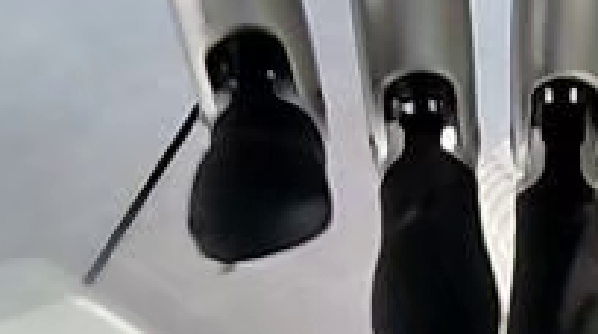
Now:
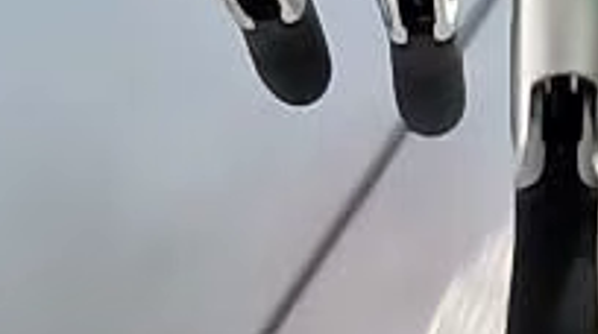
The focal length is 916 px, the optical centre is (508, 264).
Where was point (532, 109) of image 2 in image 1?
on the gripper
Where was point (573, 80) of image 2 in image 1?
on the gripper
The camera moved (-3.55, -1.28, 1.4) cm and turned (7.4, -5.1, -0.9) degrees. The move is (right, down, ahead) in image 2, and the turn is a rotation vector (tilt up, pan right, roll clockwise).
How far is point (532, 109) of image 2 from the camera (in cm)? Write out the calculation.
Same point in image 1: it moves with the camera, so can't triangulate
Depth by eye ≈ 12.3 cm
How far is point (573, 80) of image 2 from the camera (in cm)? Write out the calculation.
Same point in image 1: it moves with the camera, so can't triangulate
Depth by eye ≈ 12.1 cm
